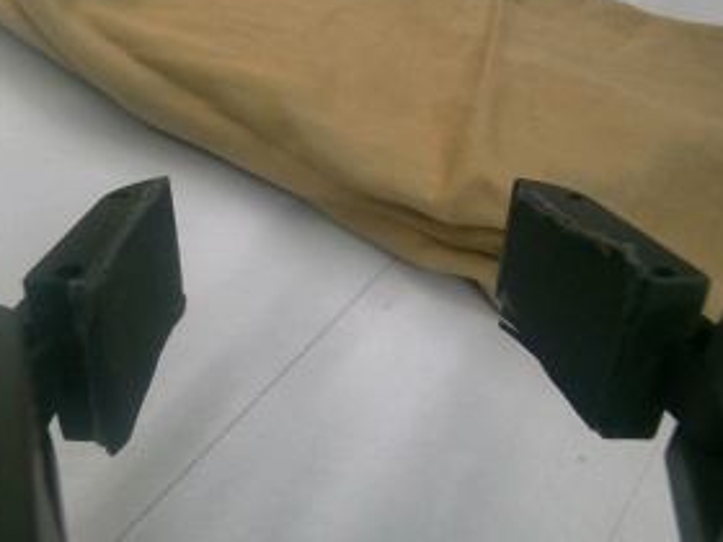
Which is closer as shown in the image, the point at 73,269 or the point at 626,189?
the point at 73,269

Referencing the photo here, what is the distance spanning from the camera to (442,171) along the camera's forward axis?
0.18 m

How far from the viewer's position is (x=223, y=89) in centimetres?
16.3

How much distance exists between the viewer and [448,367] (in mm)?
165

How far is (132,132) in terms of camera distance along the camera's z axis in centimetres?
17.3

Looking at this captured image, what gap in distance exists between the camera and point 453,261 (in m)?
0.17

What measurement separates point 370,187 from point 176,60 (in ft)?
0.23

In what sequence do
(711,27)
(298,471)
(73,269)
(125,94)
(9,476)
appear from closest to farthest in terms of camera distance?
(9,476)
(73,269)
(298,471)
(125,94)
(711,27)

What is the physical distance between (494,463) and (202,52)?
0.477 feet

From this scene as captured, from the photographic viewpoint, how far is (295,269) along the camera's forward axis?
0.545 feet

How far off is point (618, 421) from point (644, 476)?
9.2cm

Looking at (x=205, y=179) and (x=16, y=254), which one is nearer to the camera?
(x=16, y=254)

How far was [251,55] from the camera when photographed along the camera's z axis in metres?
0.18

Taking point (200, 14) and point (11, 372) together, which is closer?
point (11, 372)

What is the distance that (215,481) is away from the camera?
13.4cm

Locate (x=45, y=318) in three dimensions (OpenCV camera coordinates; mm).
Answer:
(-43, 7, 72)

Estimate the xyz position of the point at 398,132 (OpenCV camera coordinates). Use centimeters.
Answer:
(1.1, -4.4, 18.1)

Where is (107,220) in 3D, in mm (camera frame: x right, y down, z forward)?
(-42, -8, 89)

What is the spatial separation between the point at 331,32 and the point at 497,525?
0.16 meters

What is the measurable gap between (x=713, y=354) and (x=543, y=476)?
92 millimetres

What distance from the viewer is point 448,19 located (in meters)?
0.22

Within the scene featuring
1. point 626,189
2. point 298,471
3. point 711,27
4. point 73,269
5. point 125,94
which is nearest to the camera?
point 73,269

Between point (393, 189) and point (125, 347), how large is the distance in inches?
3.94
